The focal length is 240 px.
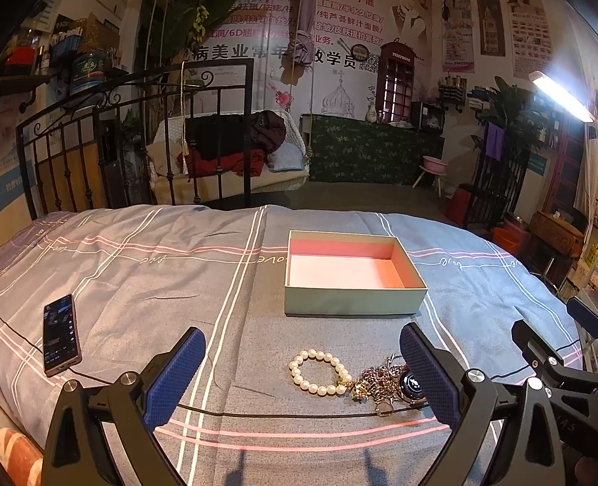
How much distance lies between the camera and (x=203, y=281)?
0.383 m

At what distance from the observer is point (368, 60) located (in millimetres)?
2377

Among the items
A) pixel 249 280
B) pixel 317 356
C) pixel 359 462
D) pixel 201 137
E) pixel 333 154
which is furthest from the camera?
pixel 333 154

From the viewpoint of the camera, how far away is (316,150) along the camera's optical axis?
245.9 cm

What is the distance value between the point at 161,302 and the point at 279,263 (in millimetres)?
213

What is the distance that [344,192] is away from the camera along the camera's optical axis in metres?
2.392

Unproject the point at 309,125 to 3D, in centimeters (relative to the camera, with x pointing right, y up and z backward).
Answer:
(10.9, 124.6, -237.9)

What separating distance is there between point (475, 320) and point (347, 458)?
0.981 ft

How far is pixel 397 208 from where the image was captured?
2.141 metres

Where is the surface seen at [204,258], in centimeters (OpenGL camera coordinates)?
(-18.0, -2.8, -44.2)

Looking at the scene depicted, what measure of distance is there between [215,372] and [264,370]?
0.185 ft

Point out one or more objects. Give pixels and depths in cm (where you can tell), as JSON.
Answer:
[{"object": "pearl bracelet", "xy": [319, 371]}, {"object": "phone", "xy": [60, 334]}, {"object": "open pale-green box", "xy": [355, 300], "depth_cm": 30.9}, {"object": "black cable", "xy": [264, 415]}]

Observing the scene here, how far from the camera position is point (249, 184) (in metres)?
1.073

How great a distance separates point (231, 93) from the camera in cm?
224.8

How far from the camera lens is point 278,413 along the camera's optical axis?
189mm

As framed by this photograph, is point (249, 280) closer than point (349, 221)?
Yes

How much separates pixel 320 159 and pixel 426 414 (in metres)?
2.569

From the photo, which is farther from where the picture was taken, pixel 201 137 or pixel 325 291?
pixel 201 137
